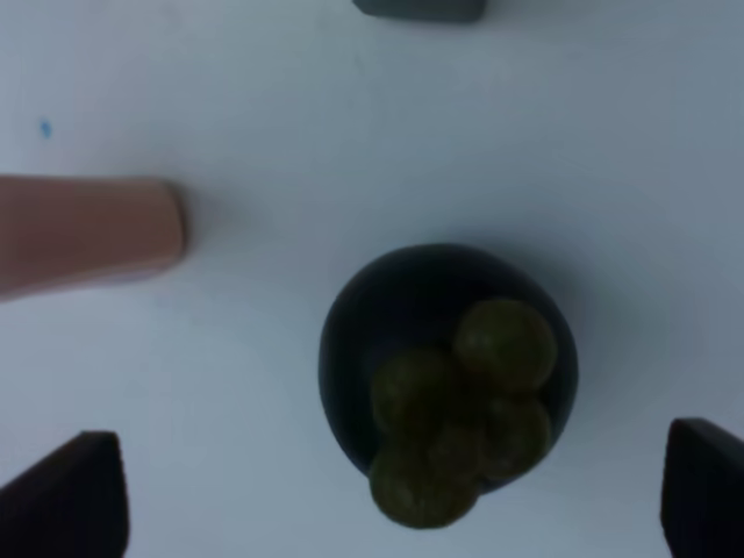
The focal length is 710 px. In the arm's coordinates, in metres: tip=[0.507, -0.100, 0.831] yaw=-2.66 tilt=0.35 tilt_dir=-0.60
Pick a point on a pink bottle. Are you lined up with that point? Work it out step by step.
Pink bottle: pixel (87, 233)
Going straight down, the gripper lands at: (403, 419)
Offset right in the image ≈ -0.076 m
Offset up in the image ≈ 0.036 m
Image right, in the arm's axes = (cos(yaw), sin(yaw)) = (cos(-2.66), sin(-2.66)) = (-0.886, -0.463)
Image up, in the arm's axes = (-sin(yaw), cos(yaw)) = (0.463, -0.886)
Move = offset right × image right + offset up × image up = -0.076 × (-0.886, -0.463) + 0.036 × (0.463, -0.886) = (0.084, 0.003) m
Goal = tip + move = (0.507, -0.100) + (0.084, 0.003) = (0.591, -0.097) m
Length of the move = √(0.084² + 0.003²) = 0.084 m
Lined up (within 0.02 m)? 0.084 ≥ 0.02, so no
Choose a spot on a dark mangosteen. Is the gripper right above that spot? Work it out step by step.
Dark mangosteen: pixel (448, 372)
Going straight down, the gripper lands at: (403, 419)
Offset right in the image ≈ 0.009 m
Offset up in the image ≈ 0.009 m
Image right, in the arm's axes = (cos(yaw), sin(yaw)) = (cos(-2.66), sin(-2.66)) = (-0.886, -0.463)
Image up, in the arm's axes = (-sin(yaw), cos(yaw)) = (0.463, -0.886)
Move = offset right × image right + offset up × image up = 0.009 × (-0.886, -0.463) + 0.009 × (0.463, -0.886) = (-0.004, -0.012) m
Goal = tip + move = (0.507, -0.100) + (-0.004, -0.012) = (0.503, -0.112) m
Length of the move = √((-0.004)² + (-0.012)²) = 0.013 m
Lined up (within 0.02 m)? 0.013 < 0.02, so yes
